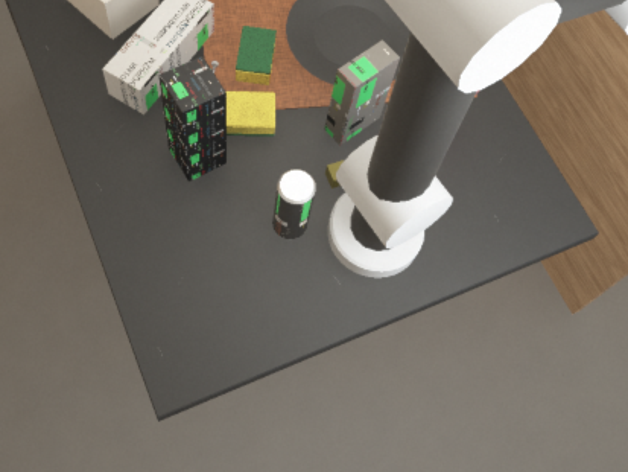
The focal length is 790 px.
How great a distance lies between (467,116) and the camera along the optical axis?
4.284 feet

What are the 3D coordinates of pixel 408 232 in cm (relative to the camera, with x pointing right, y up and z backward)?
(12.5, 0.6, -105.1)

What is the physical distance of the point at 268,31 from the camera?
4.215 ft

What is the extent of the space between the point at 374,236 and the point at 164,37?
1.508 feet

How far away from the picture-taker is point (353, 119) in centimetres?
120.3

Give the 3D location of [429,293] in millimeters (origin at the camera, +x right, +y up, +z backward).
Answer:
(171, -84, -1178)

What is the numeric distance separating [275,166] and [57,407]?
95.8cm

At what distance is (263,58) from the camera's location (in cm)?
126.3

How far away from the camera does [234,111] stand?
1.227 metres

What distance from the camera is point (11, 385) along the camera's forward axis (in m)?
1.848

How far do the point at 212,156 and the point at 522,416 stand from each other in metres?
1.155

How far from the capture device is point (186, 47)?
1.251 m

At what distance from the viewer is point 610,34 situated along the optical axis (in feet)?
5.053

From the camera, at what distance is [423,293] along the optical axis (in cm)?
117.7

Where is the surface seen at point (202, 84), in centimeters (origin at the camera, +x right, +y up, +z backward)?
(-14.9, 20.3, -104.1)
